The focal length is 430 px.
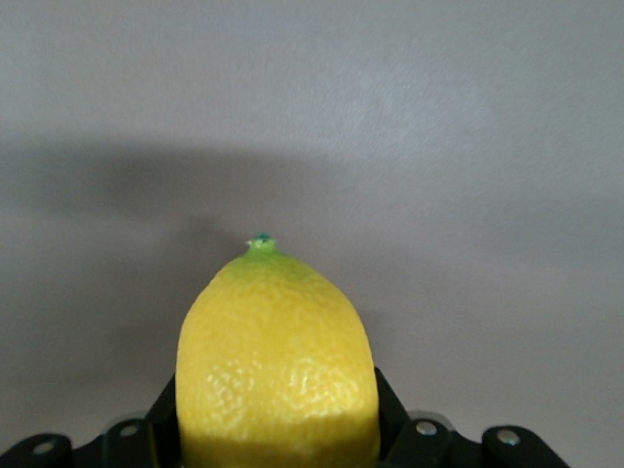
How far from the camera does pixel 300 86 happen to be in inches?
7.33

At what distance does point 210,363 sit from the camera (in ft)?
0.360

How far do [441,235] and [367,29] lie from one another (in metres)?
0.100

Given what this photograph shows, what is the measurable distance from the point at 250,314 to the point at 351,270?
0.097 meters

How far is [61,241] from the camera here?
7.62 inches

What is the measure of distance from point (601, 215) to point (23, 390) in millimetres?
296

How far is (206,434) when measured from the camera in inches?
4.09

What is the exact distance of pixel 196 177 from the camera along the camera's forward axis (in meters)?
0.192

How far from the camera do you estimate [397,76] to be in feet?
0.617

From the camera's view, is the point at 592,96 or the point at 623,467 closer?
the point at 592,96

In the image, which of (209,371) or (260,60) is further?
(260,60)

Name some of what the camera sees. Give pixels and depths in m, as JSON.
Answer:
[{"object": "lemon", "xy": [276, 377], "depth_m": 0.104}]

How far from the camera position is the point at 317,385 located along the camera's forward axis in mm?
106

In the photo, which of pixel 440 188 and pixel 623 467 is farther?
pixel 623 467

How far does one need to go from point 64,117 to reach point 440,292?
0.191 m

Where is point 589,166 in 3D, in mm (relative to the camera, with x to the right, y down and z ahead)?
(133, -32, 202)

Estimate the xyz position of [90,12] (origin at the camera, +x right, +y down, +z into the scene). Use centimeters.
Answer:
(-9.3, -9.3, 17.5)

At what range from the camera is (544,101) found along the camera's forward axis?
0.637 ft
